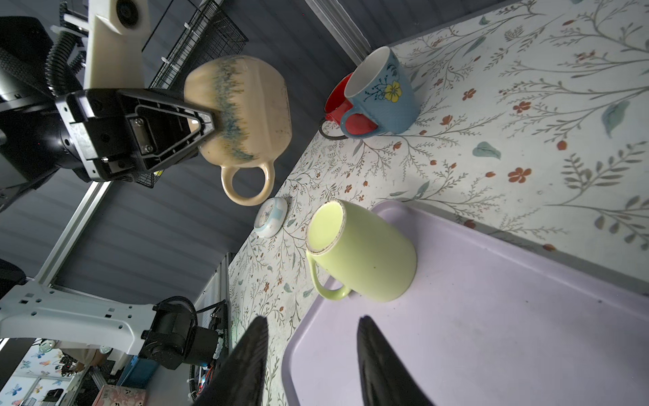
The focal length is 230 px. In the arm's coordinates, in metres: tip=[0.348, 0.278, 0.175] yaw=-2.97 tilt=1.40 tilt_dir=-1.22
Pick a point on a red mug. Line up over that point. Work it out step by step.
Red mug: pixel (355, 119)
Going straight down, the gripper lands at: (463, 391)
Gap right in the picture ≈ 0.015 m (measured parallel to the ground, though from here the point appears left of the landing spot)
Gap up in the picture ≈ 0.315 m
Picture right, in the arm's axes = (cos(yaw), sin(yaw)) = (cos(-2.97), sin(-2.97)) = (-0.985, -0.171)
Picture up, in the arm's axes = (-sin(yaw), cos(yaw)) = (0.171, -0.985)
Move = gap right × picture right + gap up × picture up = 0.015 × (-0.985, -0.171) + 0.315 × (0.171, -0.985) = (0.039, -0.313) m
Target = tip + move = (0.348, 0.278) + (0.039, -0.313) = (0.387, -0.035) m
Distance to move = √(0.039² + (-0.313)²) = 0.315 m
Lined up before moving (within 0.02 m)? 0.315 ≥ 0.02, so no
